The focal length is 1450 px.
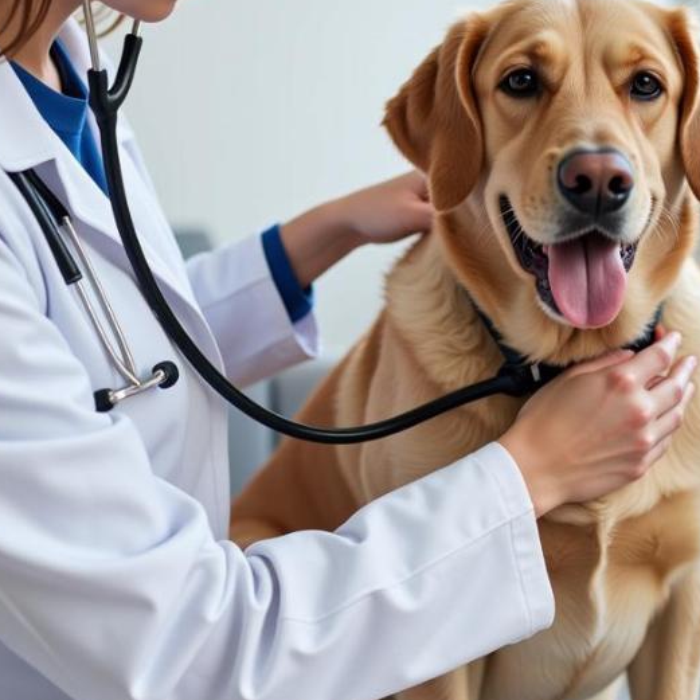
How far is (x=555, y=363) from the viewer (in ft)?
4.63

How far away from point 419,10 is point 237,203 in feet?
3.11

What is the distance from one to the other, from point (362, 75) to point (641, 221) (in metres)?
2.74

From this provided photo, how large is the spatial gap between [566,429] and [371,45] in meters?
2.93

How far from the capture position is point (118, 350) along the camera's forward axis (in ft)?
3.83

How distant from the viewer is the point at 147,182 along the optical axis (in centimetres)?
146

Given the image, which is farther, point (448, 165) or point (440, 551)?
point (448, 165)

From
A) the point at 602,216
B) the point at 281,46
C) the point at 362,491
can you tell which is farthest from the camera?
the point at 281,46

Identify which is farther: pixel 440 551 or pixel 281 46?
pixel 281 46

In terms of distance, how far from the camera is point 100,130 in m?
1.24

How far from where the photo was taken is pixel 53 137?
1.17 meters

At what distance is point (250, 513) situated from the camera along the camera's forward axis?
173 cm

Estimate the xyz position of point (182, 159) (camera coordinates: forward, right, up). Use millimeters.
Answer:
(3400, -392, 446)

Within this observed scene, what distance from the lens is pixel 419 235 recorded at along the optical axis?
1.66m

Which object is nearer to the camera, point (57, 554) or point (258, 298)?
point (57, 554)

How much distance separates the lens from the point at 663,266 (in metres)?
1.45

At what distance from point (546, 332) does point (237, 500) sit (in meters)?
0.55

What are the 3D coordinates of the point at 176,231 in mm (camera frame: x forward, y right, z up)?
(2389, -283, 194)

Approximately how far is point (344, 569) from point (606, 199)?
1.36 feet

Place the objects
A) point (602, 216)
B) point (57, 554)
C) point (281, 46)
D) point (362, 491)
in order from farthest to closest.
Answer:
1. point (281, 46)
2. point (362, 491)
3. point (602, 216)
4. point (57, 554)

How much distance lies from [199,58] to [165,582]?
2538mm

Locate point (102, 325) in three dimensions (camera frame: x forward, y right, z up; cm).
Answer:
(116, -20, 2)

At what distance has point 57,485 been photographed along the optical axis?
1.00 meters
